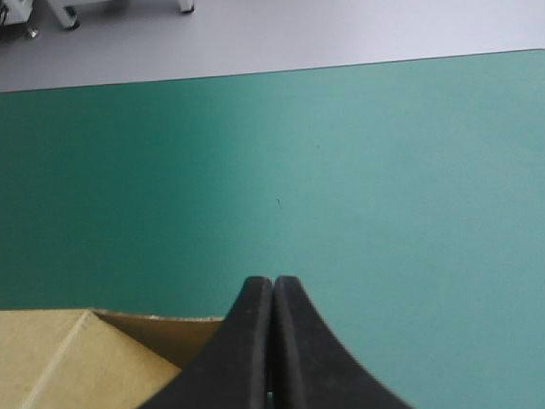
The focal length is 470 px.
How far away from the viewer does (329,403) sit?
0.07 m

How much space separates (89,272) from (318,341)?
1.592 ft

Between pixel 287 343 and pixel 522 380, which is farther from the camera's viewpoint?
pixel 522 380

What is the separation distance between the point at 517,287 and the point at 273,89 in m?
0.38

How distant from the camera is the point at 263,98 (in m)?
0.64

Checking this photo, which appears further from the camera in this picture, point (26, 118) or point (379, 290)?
point (26, 118)

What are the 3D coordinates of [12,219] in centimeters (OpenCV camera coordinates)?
(-31.8, 1.9, 58.1)

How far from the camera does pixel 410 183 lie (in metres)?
0.52

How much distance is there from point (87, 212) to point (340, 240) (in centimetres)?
30.3

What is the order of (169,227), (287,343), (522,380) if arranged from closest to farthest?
(287,343), (522,380), (169,227)

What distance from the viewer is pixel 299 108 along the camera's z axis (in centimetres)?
61.5

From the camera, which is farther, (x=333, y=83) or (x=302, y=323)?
(x=333, y=83)

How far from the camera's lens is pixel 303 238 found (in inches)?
19.94

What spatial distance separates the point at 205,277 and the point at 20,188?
29.0 cm

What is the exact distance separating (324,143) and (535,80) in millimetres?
267

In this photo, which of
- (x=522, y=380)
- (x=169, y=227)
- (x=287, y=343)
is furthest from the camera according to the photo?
(x=169, y=227)

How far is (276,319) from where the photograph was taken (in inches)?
3.90

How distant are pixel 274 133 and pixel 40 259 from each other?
31.1 cm

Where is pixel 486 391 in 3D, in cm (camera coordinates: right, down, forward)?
(17.3, 15.1, 39.7)

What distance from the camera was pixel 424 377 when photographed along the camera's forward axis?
1.345 feet

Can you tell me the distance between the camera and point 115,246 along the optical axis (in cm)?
53.8

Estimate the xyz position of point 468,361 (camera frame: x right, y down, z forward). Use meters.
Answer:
(0.165, 0.132, 0.412)

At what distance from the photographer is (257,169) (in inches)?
22.49
